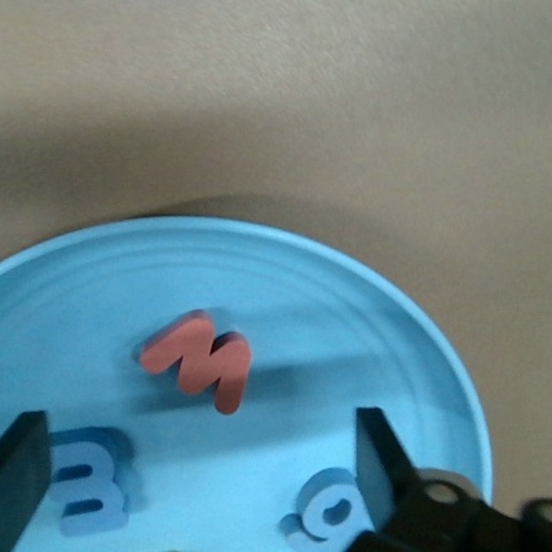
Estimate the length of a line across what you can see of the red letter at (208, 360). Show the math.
Physical size: about 3.3 cm
Edges: (159, 332), (246, 382)
Size in pixels = sqrt((246 - 159)^2 + (382 - 332)^2) = 100 px
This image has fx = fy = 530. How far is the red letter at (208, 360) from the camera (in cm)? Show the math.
Depth = focal length * physical size / size in pixels = 530 * 3.3 / 100 = 17.5 cm
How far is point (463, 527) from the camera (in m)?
0.10
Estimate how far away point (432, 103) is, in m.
0.17
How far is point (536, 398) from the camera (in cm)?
19.3
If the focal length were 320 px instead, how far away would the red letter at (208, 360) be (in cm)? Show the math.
Depth = focal length * physical size / size in pixels = 320 * 3.3 / 100 = 10.6 cm
